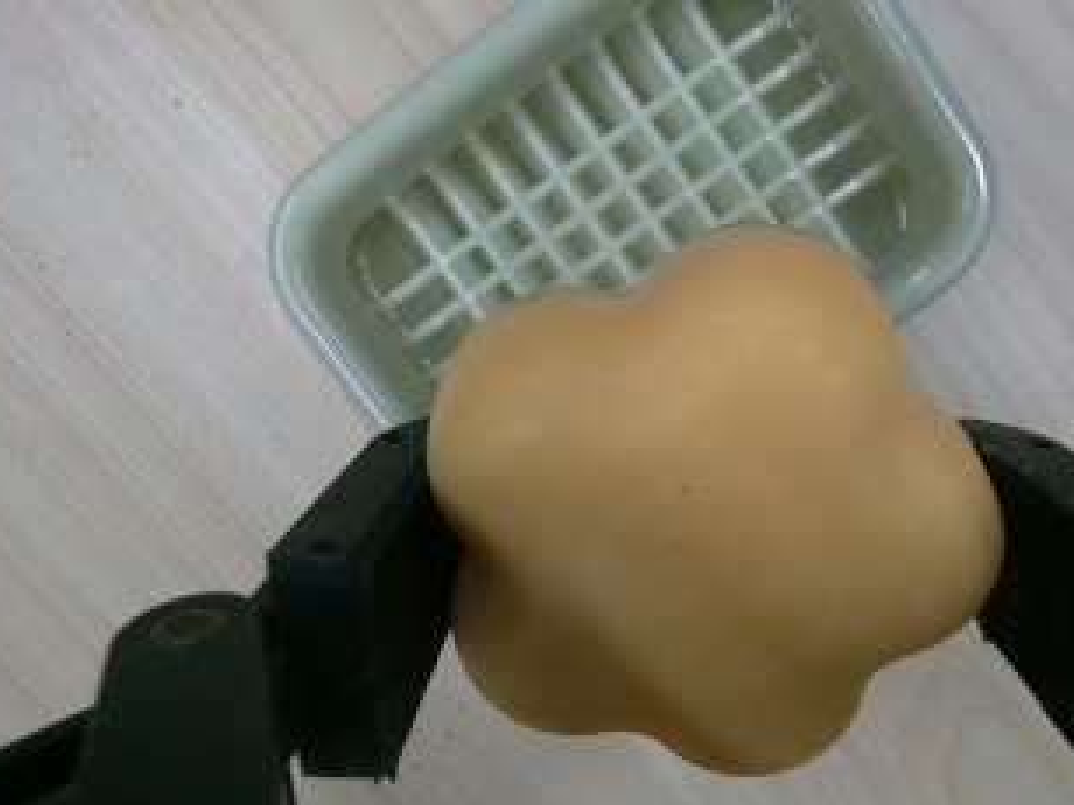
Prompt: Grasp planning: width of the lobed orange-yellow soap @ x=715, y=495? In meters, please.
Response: 0.059 metres

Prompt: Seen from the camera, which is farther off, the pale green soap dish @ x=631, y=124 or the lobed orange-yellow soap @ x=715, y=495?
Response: the pale green soap dish

